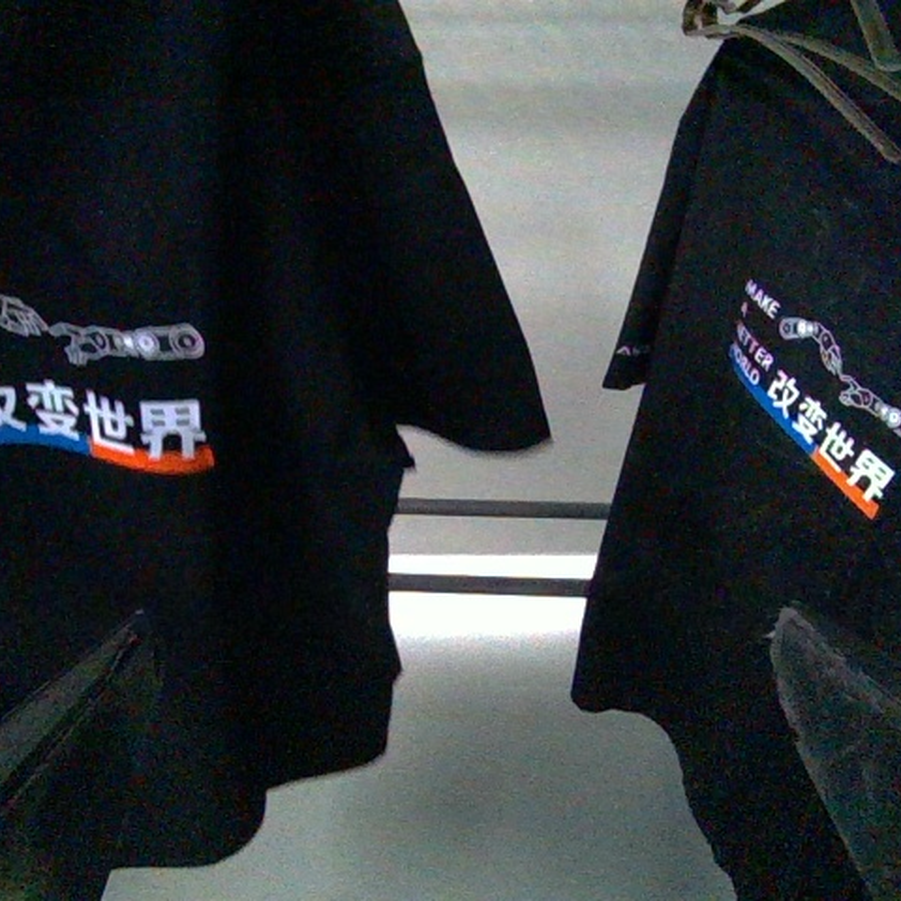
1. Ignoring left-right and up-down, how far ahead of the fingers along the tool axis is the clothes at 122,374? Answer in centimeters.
~23.0 cm.
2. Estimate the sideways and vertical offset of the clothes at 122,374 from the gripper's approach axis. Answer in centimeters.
Left 12.5 cm; down 6.4 cm.
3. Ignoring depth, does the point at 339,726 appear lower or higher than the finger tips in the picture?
Lower.
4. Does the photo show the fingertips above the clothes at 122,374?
No.
